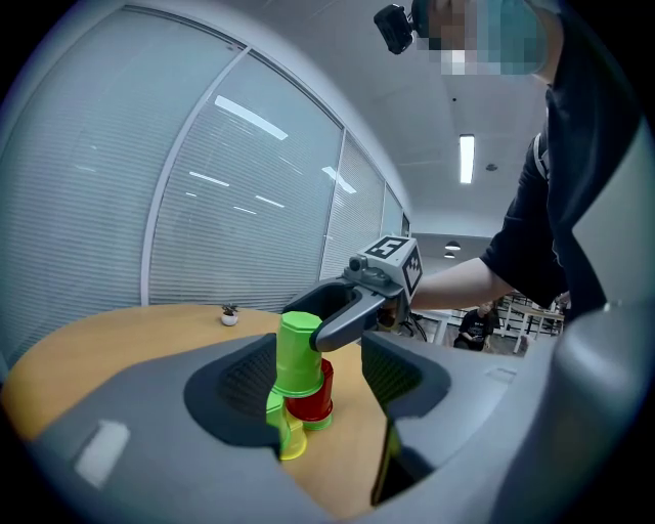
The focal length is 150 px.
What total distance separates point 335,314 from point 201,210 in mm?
784

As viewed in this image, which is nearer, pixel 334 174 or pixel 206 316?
pixel 206 316

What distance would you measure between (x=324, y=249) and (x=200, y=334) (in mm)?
1000

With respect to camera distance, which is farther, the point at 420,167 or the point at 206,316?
the point at 420,167

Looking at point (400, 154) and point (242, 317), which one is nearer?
point (242, 317)

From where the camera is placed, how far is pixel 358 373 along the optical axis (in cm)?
38.2

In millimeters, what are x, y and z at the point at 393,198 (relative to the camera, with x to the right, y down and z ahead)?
(1192, -1107, 2511)

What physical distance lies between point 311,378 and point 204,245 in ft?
2.489

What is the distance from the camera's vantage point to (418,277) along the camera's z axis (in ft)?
0.675

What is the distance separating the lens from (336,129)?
1.199 m

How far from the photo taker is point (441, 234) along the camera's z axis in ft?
11.252

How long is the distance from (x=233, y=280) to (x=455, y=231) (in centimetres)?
455.7

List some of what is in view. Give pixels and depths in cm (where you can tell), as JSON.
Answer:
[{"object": "red cup", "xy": [313, 397]}, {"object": "light green cup", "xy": [300, 350], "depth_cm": 14.1}, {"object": "yellow cup", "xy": [293, 443]}, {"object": "small potted plant", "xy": [229, 316], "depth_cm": 49.7}]

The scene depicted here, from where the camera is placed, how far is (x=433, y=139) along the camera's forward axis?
80.49 inches

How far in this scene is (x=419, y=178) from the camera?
3254 millimetres

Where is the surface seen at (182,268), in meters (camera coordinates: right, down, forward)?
(-0.650, 0.039, 0.548)

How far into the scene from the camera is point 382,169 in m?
2.098

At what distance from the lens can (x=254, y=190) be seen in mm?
769
